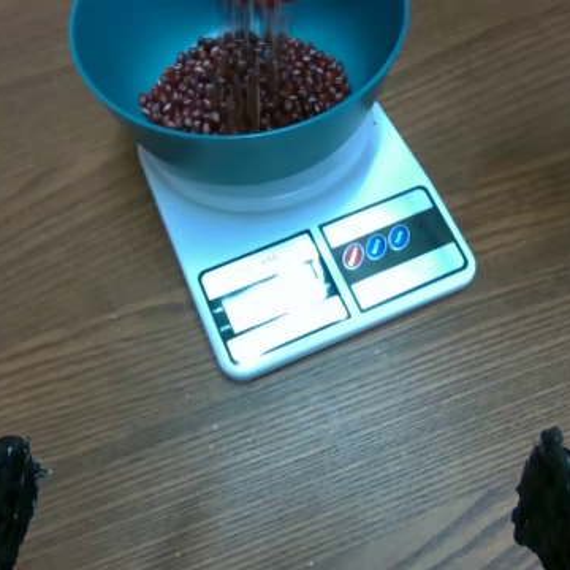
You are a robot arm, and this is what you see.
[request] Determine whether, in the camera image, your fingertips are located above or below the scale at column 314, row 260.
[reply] below
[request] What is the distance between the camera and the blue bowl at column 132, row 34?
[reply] 29.1 centimeters
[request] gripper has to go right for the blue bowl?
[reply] no
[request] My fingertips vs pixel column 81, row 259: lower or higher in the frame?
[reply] lower
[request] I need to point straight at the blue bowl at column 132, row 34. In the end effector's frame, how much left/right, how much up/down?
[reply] left by 8.9 centimeters / up by 7.3 centimeters
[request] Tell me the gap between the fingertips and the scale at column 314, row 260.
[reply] 19.7 centimeters
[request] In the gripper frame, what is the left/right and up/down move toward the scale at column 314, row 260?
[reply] right by 1.5 centimeters / down by 4.1 centimeters
